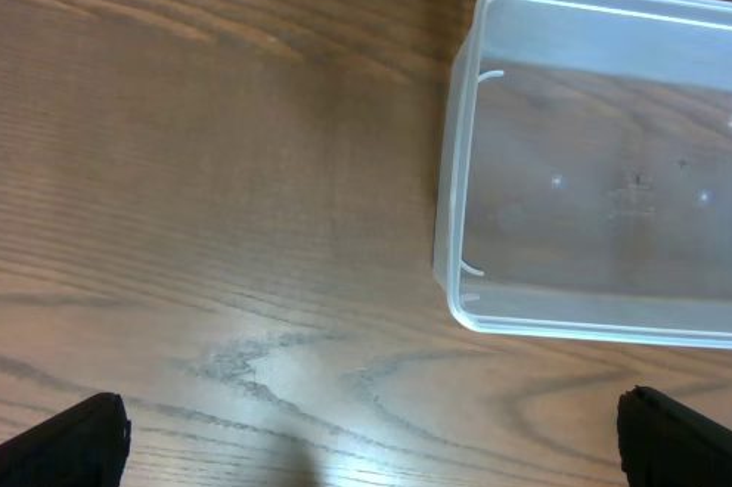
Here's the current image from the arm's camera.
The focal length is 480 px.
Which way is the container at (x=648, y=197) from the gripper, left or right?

It's right for the container.

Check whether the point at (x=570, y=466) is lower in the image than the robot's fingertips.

Yes.

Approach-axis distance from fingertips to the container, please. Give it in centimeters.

It's 26.8 centimeters.

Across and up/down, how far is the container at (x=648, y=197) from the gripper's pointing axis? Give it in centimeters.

It's 19.5 centimeters to the right and 5.5 centimeters down.

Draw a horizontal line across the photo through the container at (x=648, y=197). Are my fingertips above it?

No.

